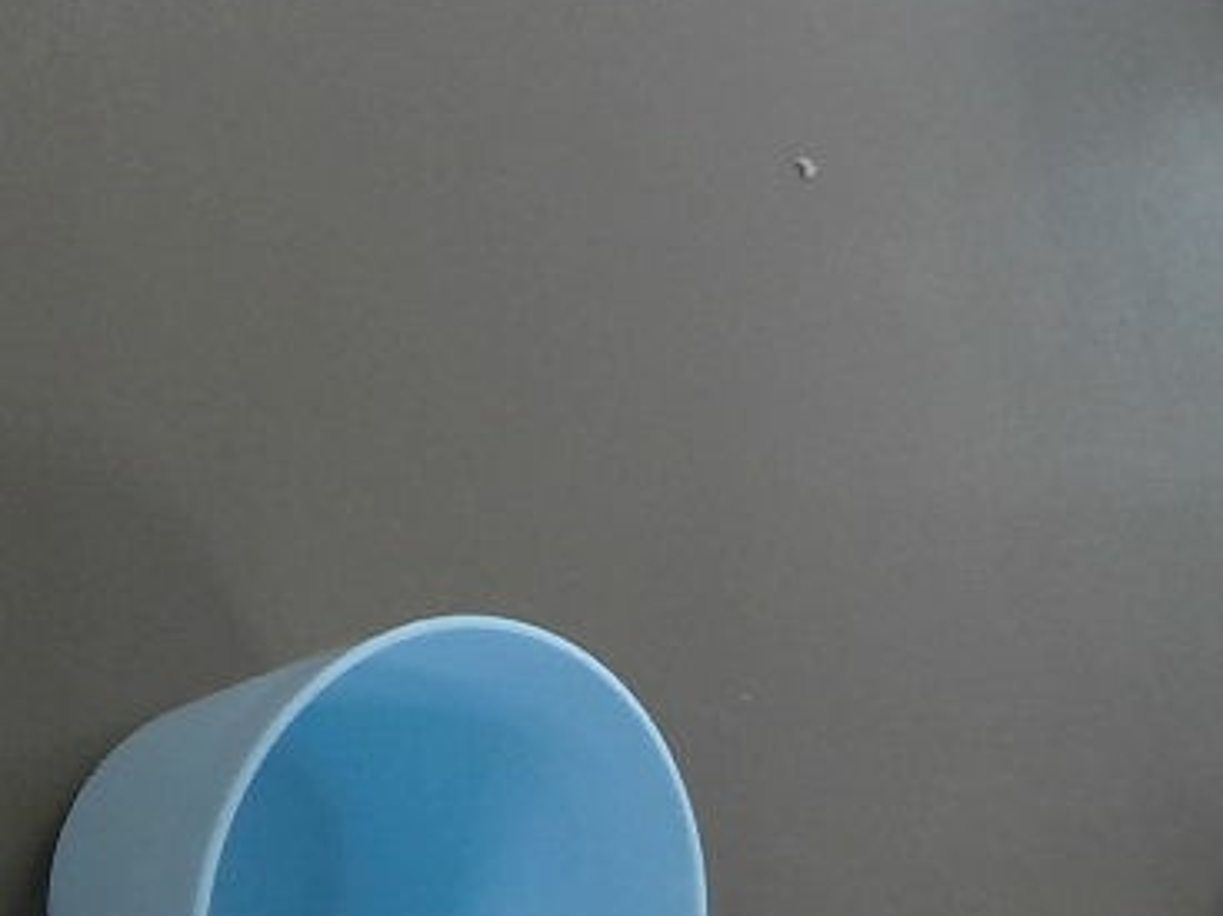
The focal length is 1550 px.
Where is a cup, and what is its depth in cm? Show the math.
Position in the image: (434, 811)
Edges: (64, 831), (694, 831)
Size in the image = 694 − 64 = 630 px
Real size ≈ 9.6 cm
Depth = focal length × real size / size in the image = 1550 × 9.6 / 630 = 23.6 cm
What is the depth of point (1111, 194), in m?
0.464
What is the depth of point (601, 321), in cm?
33.9
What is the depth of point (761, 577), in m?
0.347
